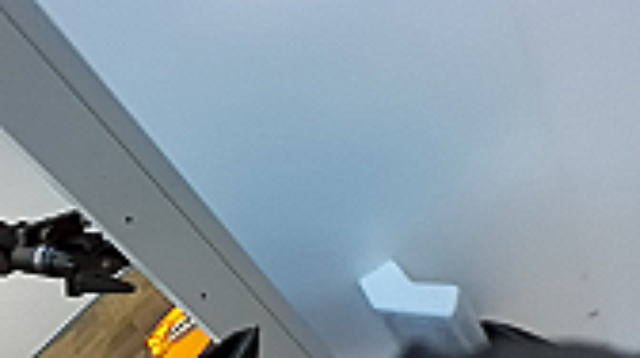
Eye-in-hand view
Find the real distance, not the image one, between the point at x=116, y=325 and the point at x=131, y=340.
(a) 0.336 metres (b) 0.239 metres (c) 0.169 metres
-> a
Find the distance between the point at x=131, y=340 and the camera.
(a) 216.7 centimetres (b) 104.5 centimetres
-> a
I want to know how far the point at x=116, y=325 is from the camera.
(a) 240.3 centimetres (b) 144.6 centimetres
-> a
